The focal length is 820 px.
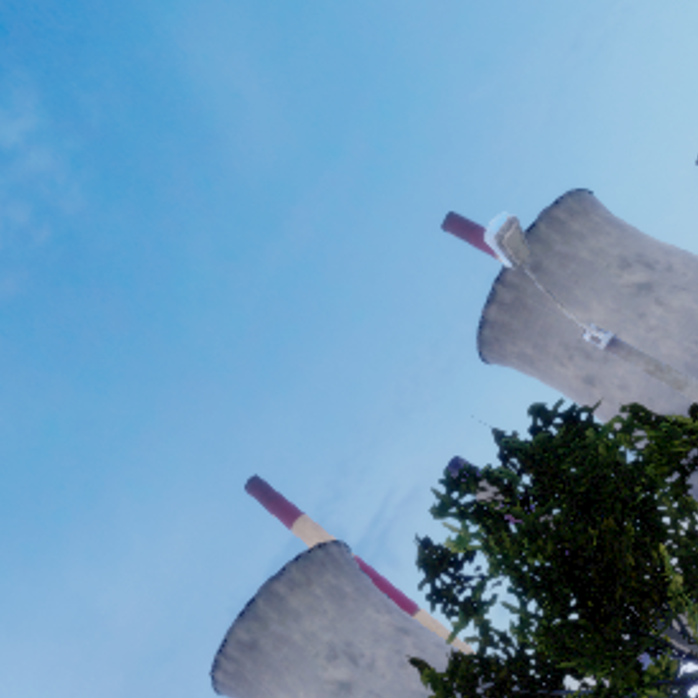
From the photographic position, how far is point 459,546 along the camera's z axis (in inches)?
646

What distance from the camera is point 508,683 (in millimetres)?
17585

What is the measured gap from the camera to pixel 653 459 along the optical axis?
15485 millimetres

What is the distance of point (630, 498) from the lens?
17.3 meters

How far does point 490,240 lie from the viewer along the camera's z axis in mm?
11704

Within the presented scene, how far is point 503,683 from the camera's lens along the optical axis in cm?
1613

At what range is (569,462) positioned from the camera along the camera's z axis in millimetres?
16365

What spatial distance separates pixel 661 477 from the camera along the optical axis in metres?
16.2
